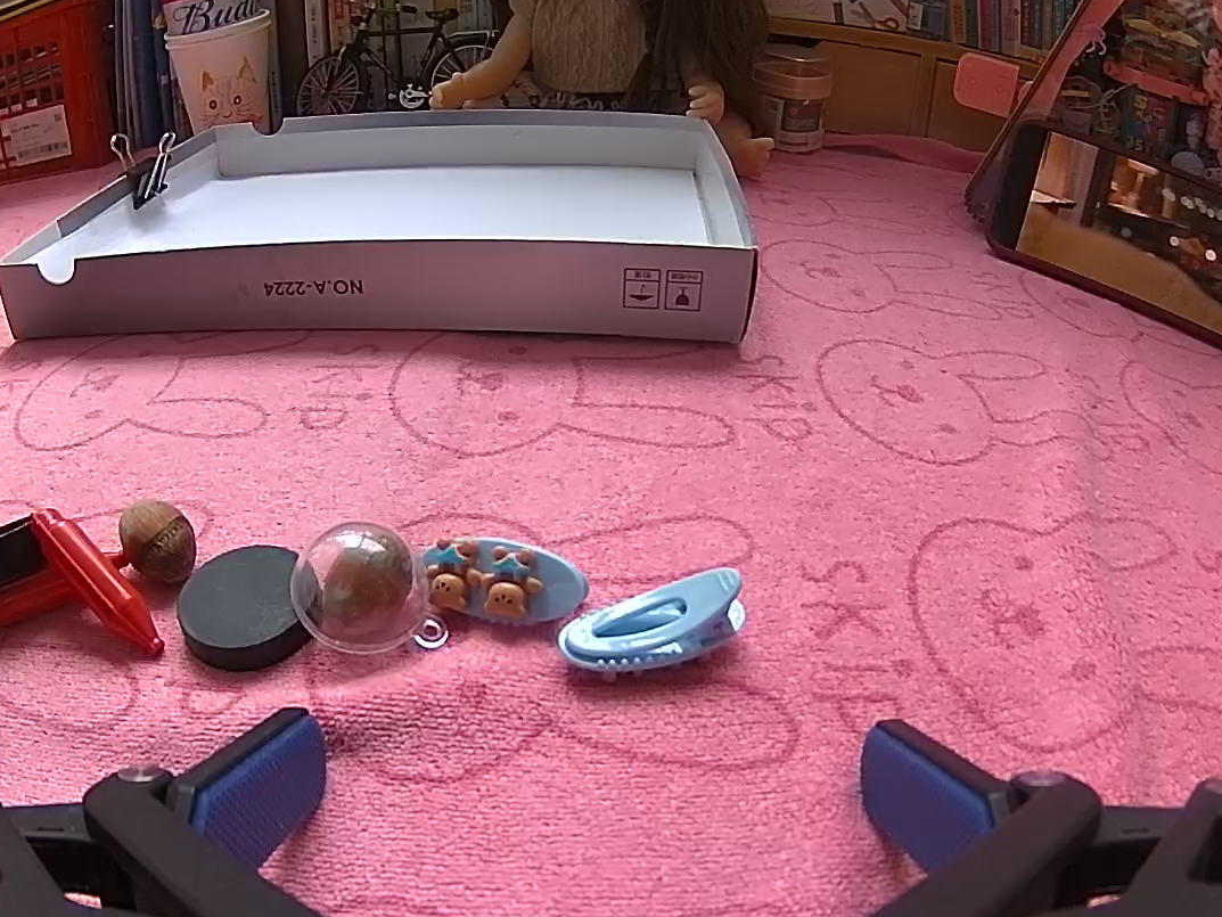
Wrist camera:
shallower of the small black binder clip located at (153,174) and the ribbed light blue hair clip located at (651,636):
The ribbed light blue hair clip.
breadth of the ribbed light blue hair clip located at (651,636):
16 millimeters.
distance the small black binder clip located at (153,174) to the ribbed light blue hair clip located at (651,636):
376 millimeters.
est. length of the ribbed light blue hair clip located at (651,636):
37 millimeters.
